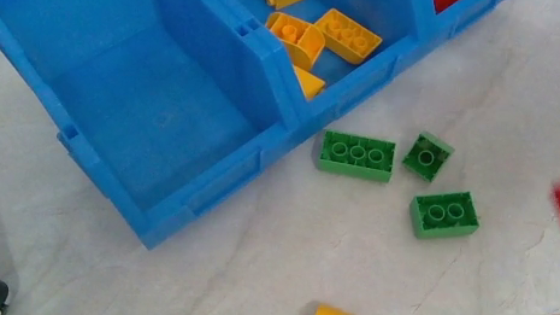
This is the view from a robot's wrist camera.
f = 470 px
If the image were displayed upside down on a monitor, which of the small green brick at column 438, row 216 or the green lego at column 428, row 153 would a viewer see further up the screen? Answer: the small green brick
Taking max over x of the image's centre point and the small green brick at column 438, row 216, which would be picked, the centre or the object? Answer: the object
